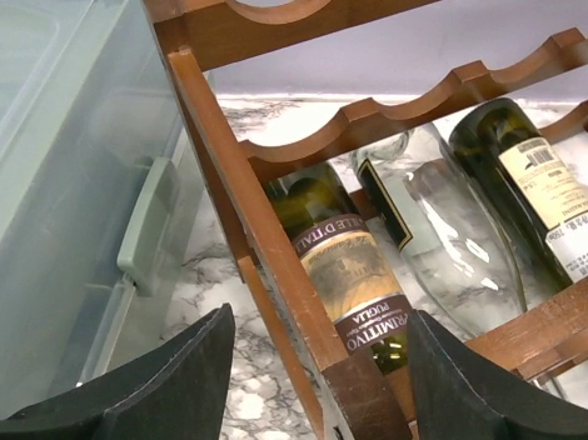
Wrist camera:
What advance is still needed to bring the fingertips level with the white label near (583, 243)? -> 17.6 centimetres from the fingertips.
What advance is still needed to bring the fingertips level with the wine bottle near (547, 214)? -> 20.3 centimetres from the fingertips.
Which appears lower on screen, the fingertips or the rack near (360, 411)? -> In the image, the rack near (360, 411) appears lower than the fingertips.
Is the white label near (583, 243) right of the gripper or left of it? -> Hmm, right.
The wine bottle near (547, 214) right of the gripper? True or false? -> true
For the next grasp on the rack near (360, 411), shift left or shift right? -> It's right for the rack near (360, 411).
